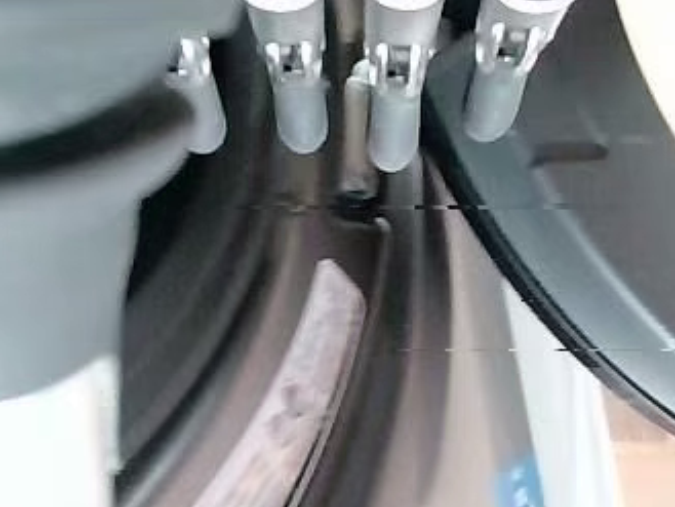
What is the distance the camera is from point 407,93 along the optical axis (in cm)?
16.9

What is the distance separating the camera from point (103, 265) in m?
0.064

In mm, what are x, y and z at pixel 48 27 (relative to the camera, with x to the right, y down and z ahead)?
(-21, -16, 49)

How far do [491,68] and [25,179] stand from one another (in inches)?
5.13

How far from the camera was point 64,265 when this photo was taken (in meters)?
0.059

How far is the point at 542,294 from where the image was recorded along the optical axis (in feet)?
0.772

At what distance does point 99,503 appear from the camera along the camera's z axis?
82mm

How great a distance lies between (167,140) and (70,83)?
0.011m

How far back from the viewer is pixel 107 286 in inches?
2.62

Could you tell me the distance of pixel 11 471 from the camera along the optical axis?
0.224ft

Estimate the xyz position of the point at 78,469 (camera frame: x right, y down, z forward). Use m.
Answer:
(-0.031, 0.026, 0.074)

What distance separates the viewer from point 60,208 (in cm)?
5.6

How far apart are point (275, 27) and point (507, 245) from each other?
0.404 ft

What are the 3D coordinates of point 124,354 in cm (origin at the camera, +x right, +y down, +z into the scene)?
(-4.9, 2.3, 14.5)

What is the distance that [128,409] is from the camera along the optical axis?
0.470ft
